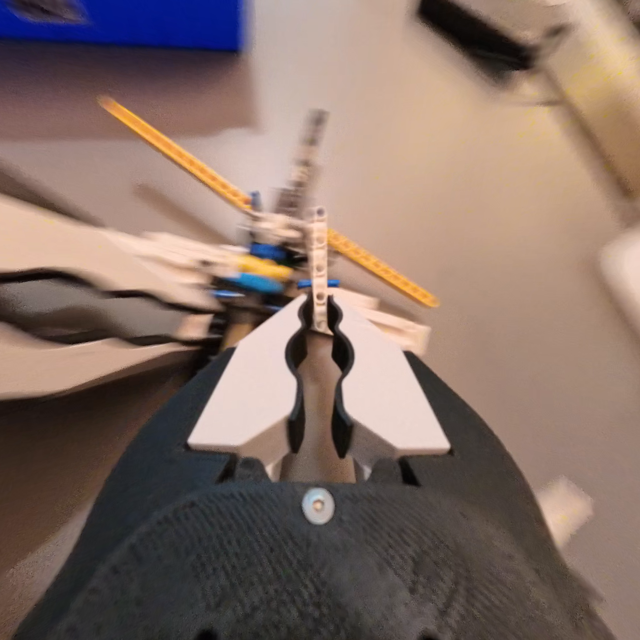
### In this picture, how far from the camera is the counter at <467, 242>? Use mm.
Around 234 millimeters

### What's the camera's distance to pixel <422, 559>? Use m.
Around 0.043 meters

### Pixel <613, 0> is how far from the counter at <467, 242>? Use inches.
Around 118.6 inches

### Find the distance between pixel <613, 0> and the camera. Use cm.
Around 170.9 centimeters

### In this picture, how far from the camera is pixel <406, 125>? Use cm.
Around 24.5 centimeters

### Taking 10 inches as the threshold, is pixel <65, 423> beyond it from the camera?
No

